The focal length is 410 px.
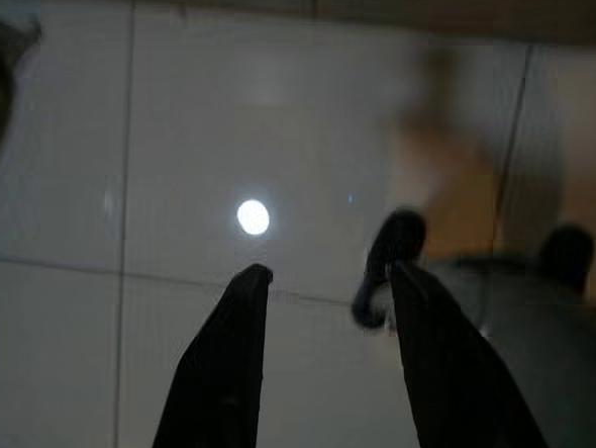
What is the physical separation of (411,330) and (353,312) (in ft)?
1.907

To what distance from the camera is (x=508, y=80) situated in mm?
594

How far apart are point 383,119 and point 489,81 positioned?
0.538 feet

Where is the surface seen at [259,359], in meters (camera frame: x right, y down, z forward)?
(-0.008, 0.029, 0.086)

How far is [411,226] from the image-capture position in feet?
2.035

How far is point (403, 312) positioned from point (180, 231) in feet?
2.007

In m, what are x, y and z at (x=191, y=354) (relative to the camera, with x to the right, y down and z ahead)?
(-0.020, 0.025, 0.078)

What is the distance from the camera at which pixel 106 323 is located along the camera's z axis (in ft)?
2.328

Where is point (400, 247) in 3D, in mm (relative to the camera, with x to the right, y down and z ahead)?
(153, 35, 610)

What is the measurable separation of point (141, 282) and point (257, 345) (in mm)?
667

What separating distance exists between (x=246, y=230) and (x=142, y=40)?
0.338 m

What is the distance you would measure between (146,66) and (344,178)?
35.8 centimetres

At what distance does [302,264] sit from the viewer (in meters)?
0.652

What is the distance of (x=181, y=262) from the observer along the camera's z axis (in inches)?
26.60

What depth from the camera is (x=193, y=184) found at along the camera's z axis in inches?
25.91

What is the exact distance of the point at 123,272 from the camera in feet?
2.278

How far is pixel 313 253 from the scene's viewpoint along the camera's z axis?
0.649 meters

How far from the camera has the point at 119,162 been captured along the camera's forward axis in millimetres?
667
